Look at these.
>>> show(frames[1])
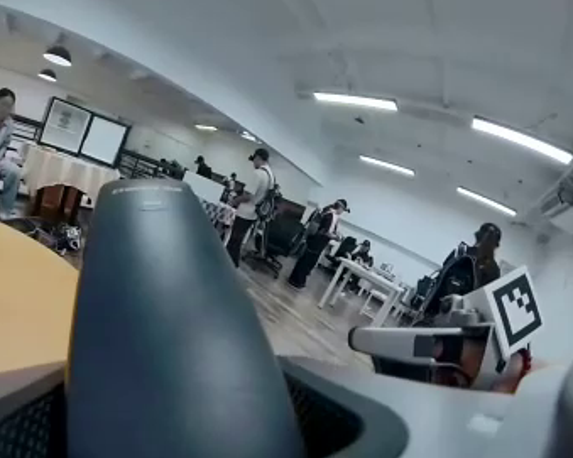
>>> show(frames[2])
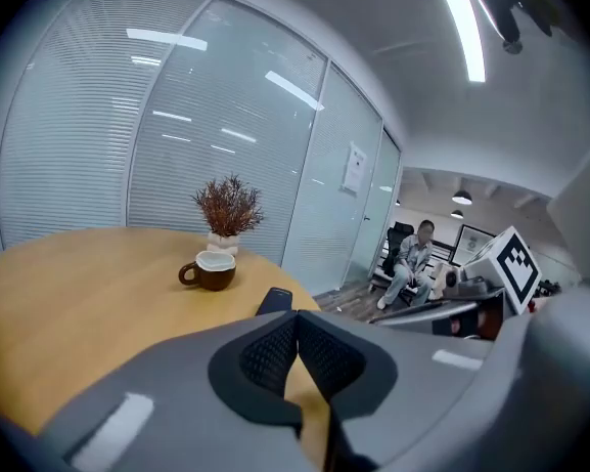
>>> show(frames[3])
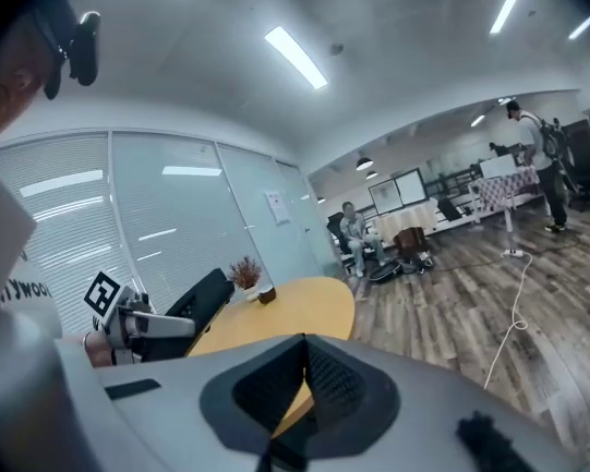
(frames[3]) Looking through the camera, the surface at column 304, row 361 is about 0.09 metres away.
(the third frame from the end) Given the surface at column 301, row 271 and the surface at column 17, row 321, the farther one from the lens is the surface at column 301, row 271.
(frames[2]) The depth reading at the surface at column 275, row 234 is 1.14 metres.
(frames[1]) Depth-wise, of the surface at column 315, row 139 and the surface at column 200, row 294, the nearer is the surface at column 200, row 294.
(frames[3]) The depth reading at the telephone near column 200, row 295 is 0.23 metres.
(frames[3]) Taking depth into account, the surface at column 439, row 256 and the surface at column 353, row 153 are 2.42 metres apart.
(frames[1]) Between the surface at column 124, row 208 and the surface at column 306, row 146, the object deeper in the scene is the surface at column 306, row 146.
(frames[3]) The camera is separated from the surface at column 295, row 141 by 3.39 metres.
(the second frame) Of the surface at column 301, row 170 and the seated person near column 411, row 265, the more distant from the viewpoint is the seated person near column 411, row 265.
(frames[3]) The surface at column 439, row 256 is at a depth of 1.74 metres.
